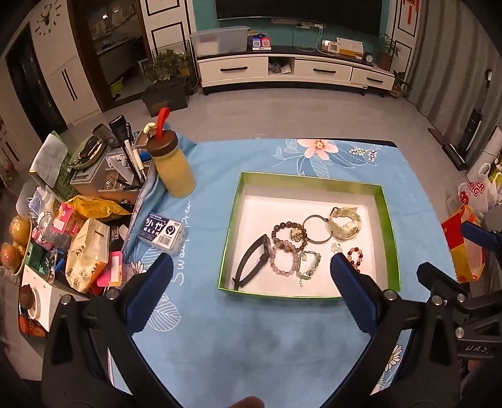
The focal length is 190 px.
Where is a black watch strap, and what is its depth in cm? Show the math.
Pixel: (262, 241)
Endpoints: (243, 256), (259, 270)
Span in the image = sqrt((259 - 243)^2 + (270 - 256)^2) = 21 px
True span: about 3.6 cm
Depth = focal length * true span / span in the image = 190 * 3.6 / 21 = 32.6 cm
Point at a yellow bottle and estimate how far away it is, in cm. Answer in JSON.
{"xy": [171, 163], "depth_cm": 33.7}
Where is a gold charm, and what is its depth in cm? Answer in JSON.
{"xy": [295, 233], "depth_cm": 33.4}
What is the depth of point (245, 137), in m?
1.230
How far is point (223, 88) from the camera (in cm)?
159.5
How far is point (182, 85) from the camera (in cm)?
132.5
